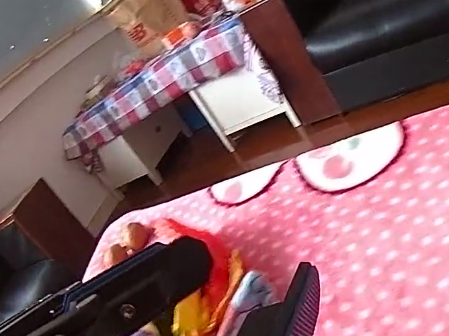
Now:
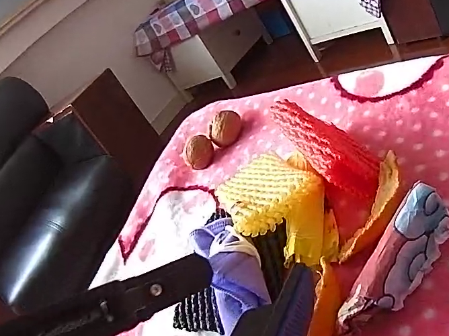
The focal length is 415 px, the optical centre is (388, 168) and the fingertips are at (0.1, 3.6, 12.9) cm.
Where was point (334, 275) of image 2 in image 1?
out of view
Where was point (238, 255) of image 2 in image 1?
[142, 333]
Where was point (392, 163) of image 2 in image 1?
[236, 258]
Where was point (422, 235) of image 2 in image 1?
[254, 307]
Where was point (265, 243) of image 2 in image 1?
[161, 324]
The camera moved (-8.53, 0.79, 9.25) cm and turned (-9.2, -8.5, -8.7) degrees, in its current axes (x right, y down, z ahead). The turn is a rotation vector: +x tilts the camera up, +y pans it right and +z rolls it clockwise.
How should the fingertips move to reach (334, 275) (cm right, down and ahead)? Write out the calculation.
Same point in image 1: out of view, so can't triangulate
Estimated depth ~ 22.0 cm
Right of the camera ~ -3.0 cm
Down from the camera ~ 5.8 cm
Offset = (right, down, depth) - fingertips = (-3.0, 5.8, 22.0) - (0.1, 3.6, 12.9) = (-3.1, 2.2, 9.1) cm
If I closed now, would that point be between the fingertips? no
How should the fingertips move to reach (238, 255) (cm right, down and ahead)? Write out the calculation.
Same point in image 1: (142, 333)
Lens distortion: too large to triangulate
Estimated depth ~ 22.6 cm
Right of the camera ~ -8.7 cm
Down from the camera ~ 5.1 cm
Offset = (right, down, depth) - fingertips = (-8.7, 5.1, 22.6) - (0.1, 3.6, 12.9) = (-8.8, 1.5, 9.7) cm
If I closed now, would that point be between the fingertips? no
